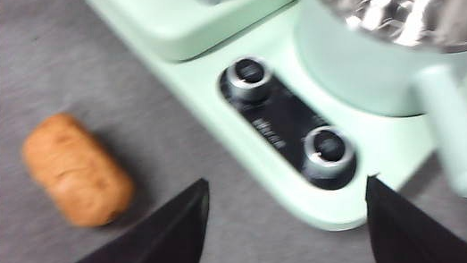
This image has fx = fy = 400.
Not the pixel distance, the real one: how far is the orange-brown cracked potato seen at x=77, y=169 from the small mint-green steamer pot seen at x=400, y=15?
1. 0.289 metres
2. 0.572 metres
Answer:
1
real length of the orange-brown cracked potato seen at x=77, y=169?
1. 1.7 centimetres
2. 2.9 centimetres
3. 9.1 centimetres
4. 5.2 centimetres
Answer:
3
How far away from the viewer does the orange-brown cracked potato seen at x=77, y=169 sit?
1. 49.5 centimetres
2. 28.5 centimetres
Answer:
2
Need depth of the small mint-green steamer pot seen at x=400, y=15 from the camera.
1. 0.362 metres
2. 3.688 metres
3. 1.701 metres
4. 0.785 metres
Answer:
1
